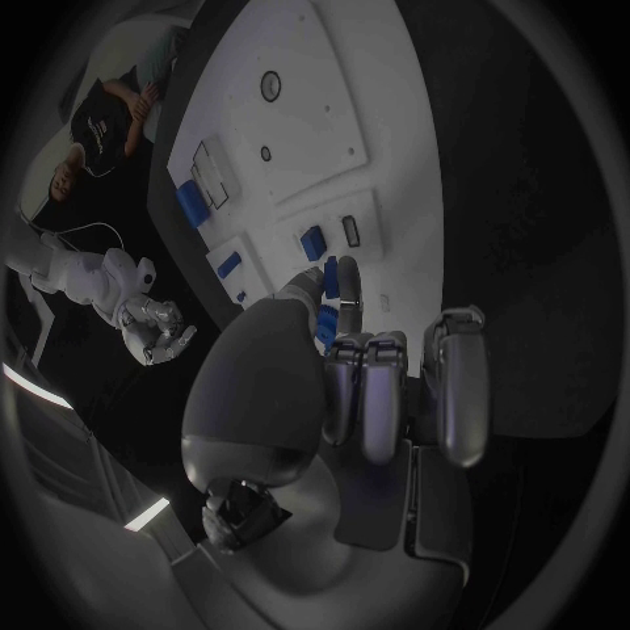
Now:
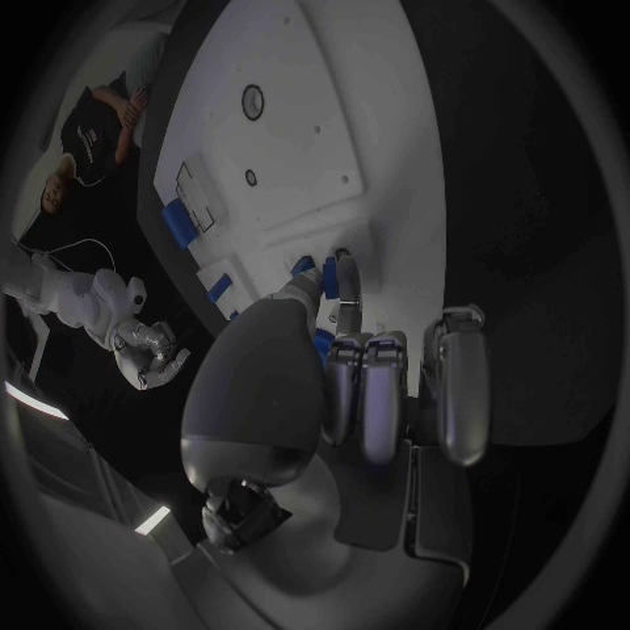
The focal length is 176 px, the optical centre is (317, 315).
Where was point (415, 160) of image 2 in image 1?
[412, 135]
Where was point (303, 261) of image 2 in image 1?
[312, 231]
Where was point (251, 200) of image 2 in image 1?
[264, 176]
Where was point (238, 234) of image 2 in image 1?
[249, 211]
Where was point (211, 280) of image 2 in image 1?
[221, 258]
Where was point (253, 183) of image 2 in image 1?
[268, 158]
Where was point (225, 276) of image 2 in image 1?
[234, 254]
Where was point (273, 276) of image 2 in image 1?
[282, 250]
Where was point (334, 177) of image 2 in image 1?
[341, 150]
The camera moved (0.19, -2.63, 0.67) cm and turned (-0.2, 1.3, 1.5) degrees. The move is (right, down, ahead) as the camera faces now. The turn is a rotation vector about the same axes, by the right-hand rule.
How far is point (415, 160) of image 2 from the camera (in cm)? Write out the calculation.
In image 1: (412, 135)
Lens distortion: too large to triangulate
Estimated depth ≈ 7.9 cm
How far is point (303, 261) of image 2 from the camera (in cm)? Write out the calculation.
In image 1: (312, 231)
Lens distortion: too large to triangulate
Estimated depth ≈ 15.0 cm
